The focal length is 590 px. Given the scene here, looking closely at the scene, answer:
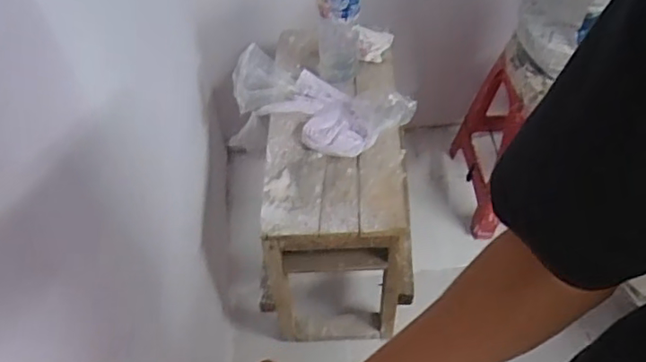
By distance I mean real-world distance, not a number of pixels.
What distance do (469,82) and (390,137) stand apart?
627 millimetres

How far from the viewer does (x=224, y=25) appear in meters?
1.19

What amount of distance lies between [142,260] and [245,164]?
1.086 ft

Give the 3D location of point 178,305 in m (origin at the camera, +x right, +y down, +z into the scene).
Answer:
(-0.343, 0.296, 1.393)

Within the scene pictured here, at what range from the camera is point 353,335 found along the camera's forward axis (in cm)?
139.1

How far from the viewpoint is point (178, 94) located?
4.235ft

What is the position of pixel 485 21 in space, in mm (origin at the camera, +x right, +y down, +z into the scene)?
(421, -414, 1521)

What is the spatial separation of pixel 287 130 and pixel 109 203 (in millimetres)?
471

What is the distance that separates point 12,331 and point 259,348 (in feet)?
1.73

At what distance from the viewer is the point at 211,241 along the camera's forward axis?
144.8 centimetres

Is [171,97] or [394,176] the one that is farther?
[171,97]

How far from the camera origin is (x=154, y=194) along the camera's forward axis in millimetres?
1372

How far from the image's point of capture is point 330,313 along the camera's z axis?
1396 millimetres

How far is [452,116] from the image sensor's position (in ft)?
5.69

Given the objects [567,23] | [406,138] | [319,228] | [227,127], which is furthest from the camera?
[406,138]

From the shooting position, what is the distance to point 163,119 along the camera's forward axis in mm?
1317

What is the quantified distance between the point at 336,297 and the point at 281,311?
0.14 metres

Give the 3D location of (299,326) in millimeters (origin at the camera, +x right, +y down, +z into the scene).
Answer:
(-56, 345, 1394)

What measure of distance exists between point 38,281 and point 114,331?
200 mm

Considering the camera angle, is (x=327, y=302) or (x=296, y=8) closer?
(x=296, y=8)

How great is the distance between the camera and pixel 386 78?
4.284 feet

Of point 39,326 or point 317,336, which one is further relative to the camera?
point 317,336

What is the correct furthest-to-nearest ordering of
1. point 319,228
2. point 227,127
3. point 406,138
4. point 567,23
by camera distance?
point 406,138, point 227,127, point 567,23, point 319,228
